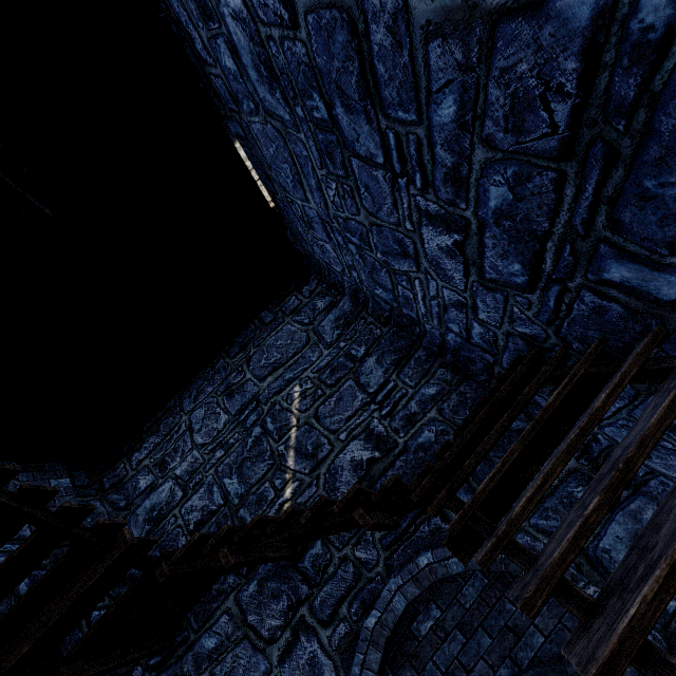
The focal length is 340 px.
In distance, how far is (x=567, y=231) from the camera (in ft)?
7.31

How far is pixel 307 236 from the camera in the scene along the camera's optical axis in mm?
6102

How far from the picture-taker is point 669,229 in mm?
1784

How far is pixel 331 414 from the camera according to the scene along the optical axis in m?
5.67

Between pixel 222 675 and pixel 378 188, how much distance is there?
6286 mm

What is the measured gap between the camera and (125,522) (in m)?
3.66

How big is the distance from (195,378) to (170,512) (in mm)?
2460

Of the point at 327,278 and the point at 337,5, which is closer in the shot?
the point at 337,5

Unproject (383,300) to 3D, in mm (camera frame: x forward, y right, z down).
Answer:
(5746, 781, -637)

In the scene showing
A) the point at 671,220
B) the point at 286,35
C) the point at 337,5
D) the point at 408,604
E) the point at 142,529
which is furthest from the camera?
the point at 142,529

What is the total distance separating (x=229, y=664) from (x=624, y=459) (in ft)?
17.9

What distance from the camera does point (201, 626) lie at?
4746 mm

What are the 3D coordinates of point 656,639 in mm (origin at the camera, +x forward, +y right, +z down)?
(3271, 3082, 2919)

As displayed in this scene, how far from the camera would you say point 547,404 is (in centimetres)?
237

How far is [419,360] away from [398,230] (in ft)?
8.35

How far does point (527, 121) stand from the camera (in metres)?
1.89

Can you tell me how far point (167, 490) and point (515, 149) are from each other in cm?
680

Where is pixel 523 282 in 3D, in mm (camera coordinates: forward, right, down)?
(2904, 1593, -476)

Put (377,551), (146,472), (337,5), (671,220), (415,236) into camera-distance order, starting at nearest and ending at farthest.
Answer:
(671,220), (337,5), (415,236), (377,551), (146,472)

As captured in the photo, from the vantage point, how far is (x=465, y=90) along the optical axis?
2.02m

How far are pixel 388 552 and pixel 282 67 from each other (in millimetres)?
5627

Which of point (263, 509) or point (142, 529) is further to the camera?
point (142, 529)

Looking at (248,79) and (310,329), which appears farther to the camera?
(310,329)
